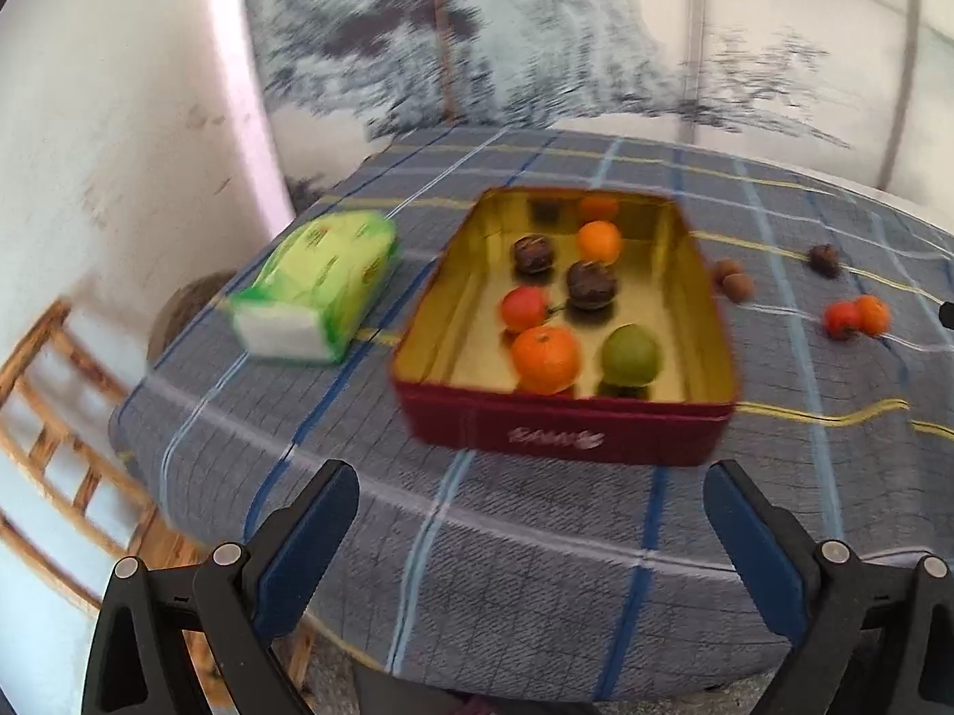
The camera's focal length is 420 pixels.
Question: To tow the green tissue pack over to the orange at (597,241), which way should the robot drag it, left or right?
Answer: Right

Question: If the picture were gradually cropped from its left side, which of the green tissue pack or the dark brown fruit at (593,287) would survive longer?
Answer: The dark brown fruit

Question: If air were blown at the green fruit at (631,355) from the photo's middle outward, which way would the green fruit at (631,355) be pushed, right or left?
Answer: Right

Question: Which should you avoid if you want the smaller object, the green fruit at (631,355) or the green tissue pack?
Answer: The green tissue pack

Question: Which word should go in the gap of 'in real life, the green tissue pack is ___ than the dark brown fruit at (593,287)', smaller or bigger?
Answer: Bigger

